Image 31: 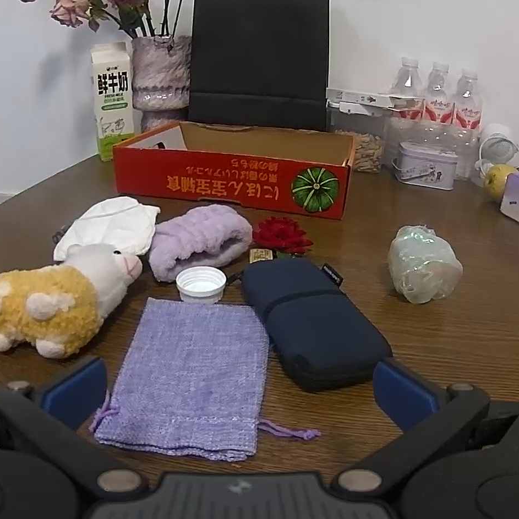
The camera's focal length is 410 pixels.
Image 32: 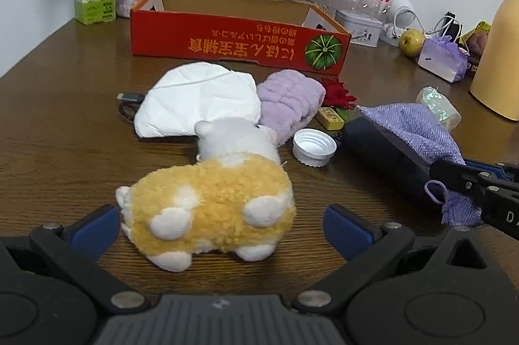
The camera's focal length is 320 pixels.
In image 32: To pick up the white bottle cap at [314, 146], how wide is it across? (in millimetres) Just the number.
39
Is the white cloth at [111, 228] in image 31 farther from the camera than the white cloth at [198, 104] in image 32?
Yes
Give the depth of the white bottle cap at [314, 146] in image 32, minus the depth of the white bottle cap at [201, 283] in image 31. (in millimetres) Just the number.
-56
